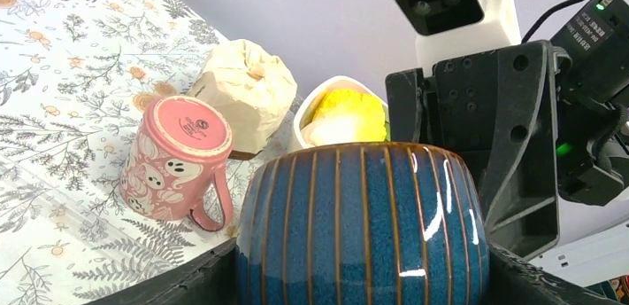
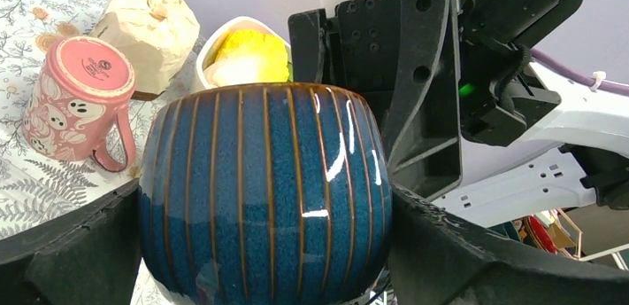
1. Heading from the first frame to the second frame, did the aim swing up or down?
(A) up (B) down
B
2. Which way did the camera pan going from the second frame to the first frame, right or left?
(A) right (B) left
B
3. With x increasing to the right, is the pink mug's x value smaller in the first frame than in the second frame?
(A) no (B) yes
A
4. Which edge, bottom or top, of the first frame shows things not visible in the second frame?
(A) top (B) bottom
A
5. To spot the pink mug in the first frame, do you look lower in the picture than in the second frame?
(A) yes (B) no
A
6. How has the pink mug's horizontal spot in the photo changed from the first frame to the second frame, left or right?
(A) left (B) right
A
